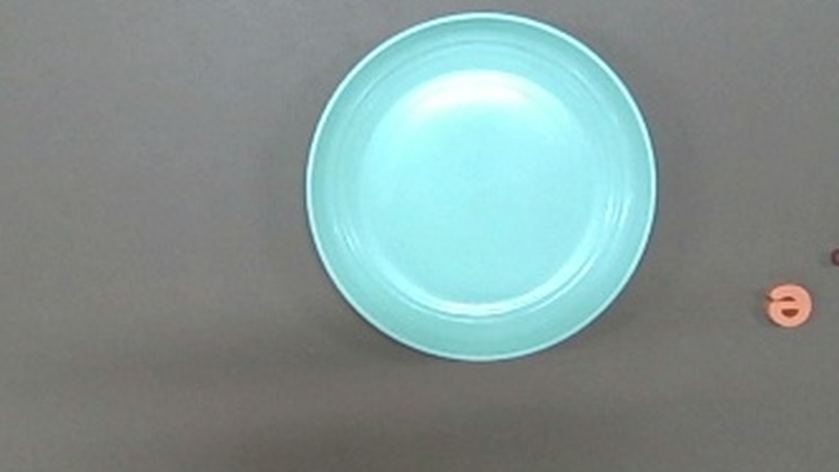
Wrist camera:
Teleop here, how wide is the green plate located at (483, 179) so I can set the jaws? Give it in cm.
Answer:
19.6
Distance of the green plate located at (483, 179) from the lens? Give it in cm.
Answer:
56.8
